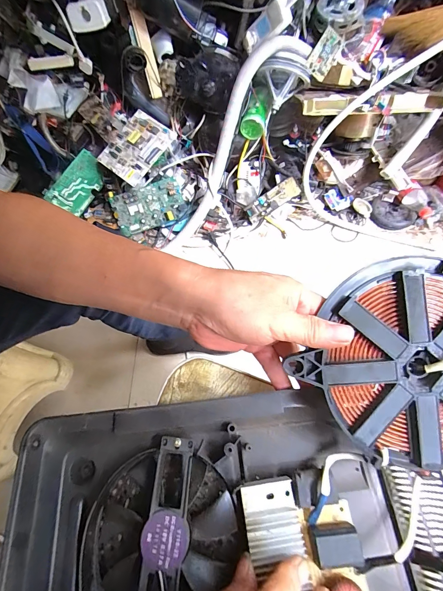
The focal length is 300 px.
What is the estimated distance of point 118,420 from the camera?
28.2cm

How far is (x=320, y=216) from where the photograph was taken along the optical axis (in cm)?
95.1

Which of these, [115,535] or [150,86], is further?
[150,86]

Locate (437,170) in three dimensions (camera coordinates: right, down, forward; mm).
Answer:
(647, -377, 877)

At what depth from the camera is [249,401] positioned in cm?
28.5

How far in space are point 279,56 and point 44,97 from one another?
2.028ft

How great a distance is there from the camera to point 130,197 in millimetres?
883

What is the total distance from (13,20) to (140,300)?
98.3 centimetres

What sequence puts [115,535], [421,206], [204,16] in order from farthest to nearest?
[421,206] → [204,16] → [115,535]

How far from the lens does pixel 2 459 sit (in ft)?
2.253

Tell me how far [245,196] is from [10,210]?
77.0 cm

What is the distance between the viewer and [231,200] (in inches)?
37.17

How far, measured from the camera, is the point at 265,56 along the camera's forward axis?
2.240 ft

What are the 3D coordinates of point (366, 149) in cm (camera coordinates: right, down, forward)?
(43.1, -43.9, 86.6)

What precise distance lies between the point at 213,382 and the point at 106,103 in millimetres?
886

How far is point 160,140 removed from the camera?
2.679 ft

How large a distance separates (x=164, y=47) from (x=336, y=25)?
1.457 ft

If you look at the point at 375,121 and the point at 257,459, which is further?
the point at 375,121

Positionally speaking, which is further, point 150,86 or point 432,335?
point 150,86

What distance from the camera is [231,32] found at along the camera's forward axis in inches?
30.71

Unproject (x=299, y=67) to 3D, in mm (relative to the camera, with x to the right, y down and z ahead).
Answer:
(196, -572, 704)

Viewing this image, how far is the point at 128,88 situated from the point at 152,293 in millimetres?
876

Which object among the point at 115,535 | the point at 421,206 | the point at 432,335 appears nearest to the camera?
the point at 432,335
